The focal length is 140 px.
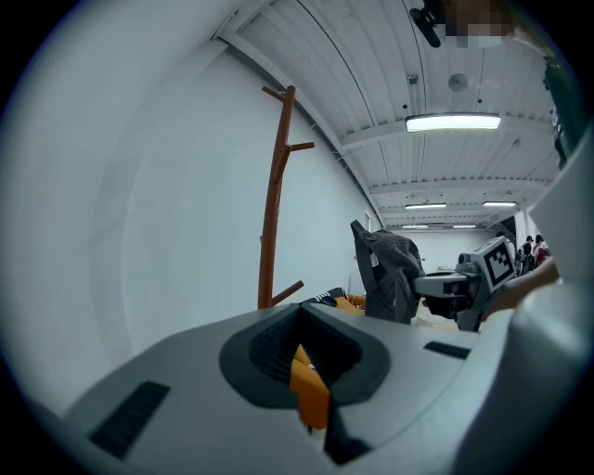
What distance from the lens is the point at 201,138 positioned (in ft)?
1.882

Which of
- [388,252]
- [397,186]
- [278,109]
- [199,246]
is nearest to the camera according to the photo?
[388,252]

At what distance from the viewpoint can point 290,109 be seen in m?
0.341

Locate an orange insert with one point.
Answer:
[310, 394]

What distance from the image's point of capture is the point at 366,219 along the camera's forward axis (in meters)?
3.077

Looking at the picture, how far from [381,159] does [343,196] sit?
98.0 centimetres

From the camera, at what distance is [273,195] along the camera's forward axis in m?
0.301

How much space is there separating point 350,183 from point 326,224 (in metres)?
1.238

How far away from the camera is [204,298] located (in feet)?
2.026

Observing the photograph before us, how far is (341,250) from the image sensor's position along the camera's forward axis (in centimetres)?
194.3

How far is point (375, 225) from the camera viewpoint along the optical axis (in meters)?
3.988

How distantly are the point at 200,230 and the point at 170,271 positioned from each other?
0.244 m

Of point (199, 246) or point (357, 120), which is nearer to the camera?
point (199, 246)

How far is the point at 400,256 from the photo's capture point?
19.2 centimetres

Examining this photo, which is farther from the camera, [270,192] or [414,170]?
[414,170]

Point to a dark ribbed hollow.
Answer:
[277,345]

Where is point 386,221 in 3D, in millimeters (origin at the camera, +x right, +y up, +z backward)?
(3102, 588, -4428)

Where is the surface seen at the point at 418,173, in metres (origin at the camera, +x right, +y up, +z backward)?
(2.298, 1.248, -2.056)

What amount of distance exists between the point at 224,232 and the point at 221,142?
0.533 metres
